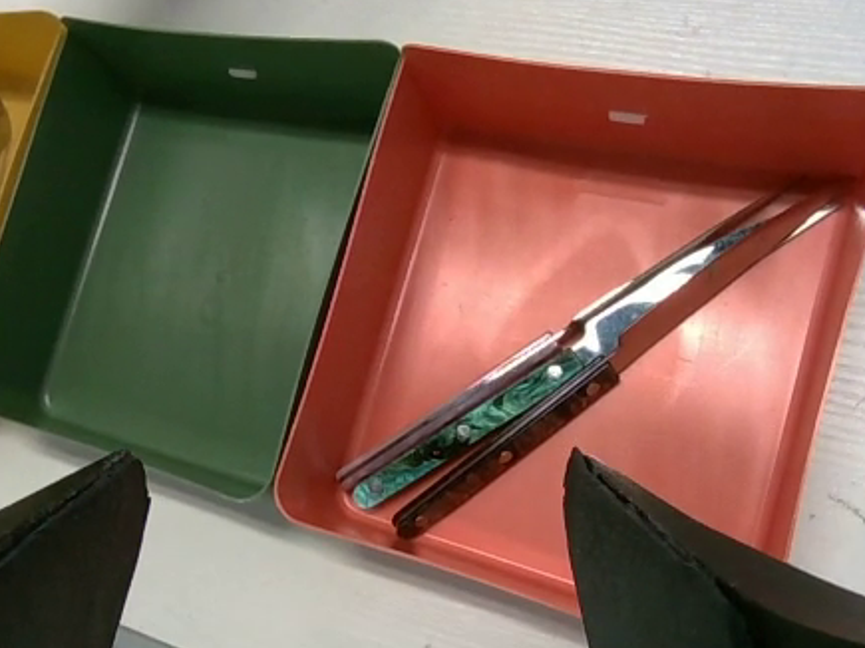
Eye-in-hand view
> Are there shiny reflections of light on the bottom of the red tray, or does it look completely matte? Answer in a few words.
There are shiny reflections.
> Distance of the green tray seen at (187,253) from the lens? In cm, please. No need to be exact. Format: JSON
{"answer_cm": 41}
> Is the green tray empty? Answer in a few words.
Yes, it's empty.
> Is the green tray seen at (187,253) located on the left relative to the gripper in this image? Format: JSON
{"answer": true}
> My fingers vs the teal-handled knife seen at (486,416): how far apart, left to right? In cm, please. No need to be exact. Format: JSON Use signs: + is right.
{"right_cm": 5}
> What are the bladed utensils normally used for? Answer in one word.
Cutting
